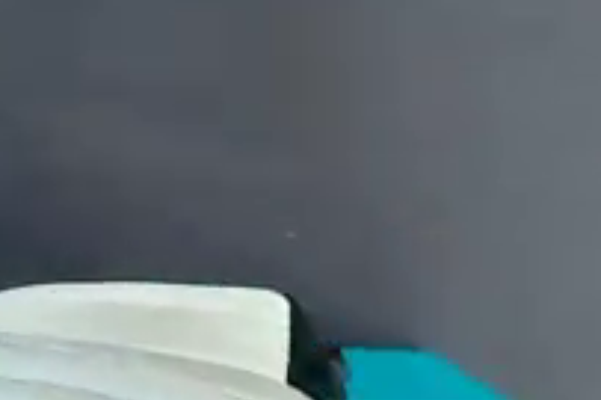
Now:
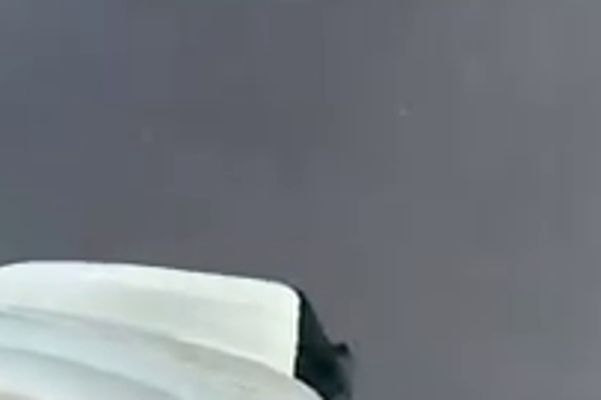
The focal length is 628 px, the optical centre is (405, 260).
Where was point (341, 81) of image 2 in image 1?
out of view
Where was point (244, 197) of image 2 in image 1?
out of view
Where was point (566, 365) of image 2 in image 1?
[202, 64]
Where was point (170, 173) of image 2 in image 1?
out of view
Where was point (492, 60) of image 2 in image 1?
out of view
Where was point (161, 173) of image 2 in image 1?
out of view
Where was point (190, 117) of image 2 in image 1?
out of view
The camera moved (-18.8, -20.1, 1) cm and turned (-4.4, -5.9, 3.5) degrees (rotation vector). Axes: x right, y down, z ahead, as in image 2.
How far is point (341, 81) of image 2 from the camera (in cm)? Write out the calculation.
In image 1: out of view, so can't triangulate
Estimated depth ~ 31.6 cm
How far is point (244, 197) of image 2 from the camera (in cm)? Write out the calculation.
In image 1: out of view, so can't triangulate
Estimated depth ~ 31.4 cm
